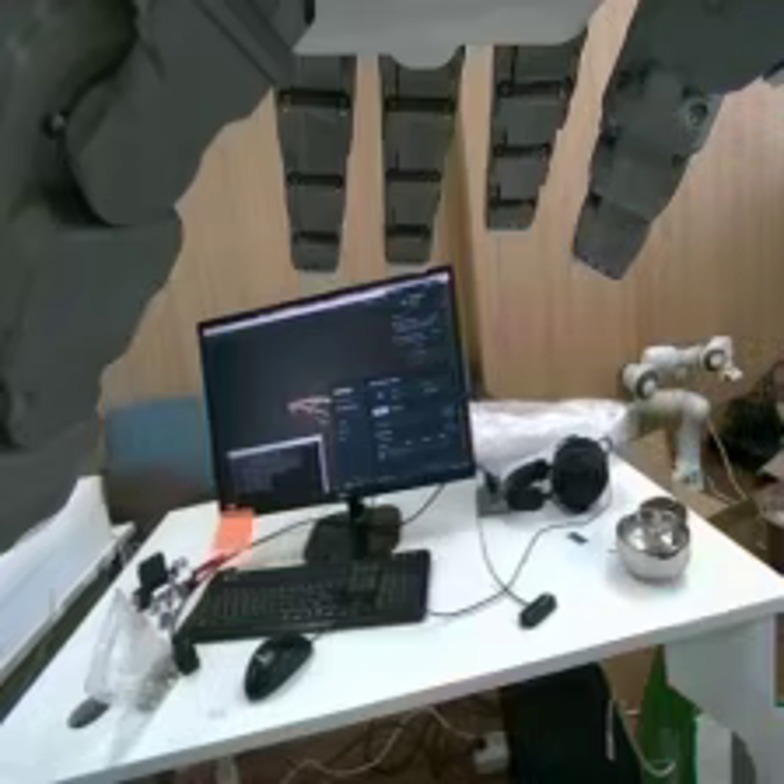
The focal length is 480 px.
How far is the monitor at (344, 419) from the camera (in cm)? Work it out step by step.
Actual size: about 53.9 cm
Opposite edges: (211, 437), (468, 403)
Size in the image = sqrt((468 - 211)^2 + (437 - 403)^2) = 259 px
Depth = focal length * actual size / size in the image = 480 * 53.9 / 259 = 99.9 cm
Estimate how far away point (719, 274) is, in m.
2.67
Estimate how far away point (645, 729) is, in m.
1.27
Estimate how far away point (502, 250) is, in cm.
233.6
